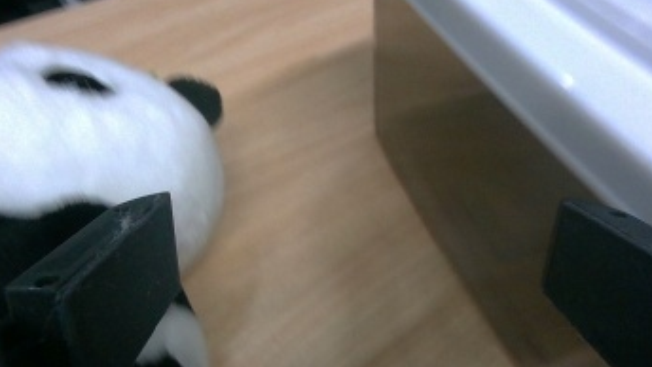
quick q: the spot at 359,10 under 0.9 meters from the cam? Yes or no?
yes
How far are the spot at 245,114 and the spot at 209,218 from each other, in meters?
It comes to 0.124 meters.
Which has the larger distance to the camera, the spot at 31,4 or the spot at 209,218?
Farther: the spot at 31,4
How far is the spot at 199,301 from me, looking through this camera, in meters?
Maybe 0.198 meters.
Depth-wise, the spot at 253,328 or the spot at 245,114: which comes first?
Looks like the spot at 253,328.
Where along the depth axis is the spot at 198,265, counting from the camera, in meters?
Depth: 0.210 meters.
How distant is the spot at 199,301 from the spot at 359,10, in meters?
About 0.280 meters apart.
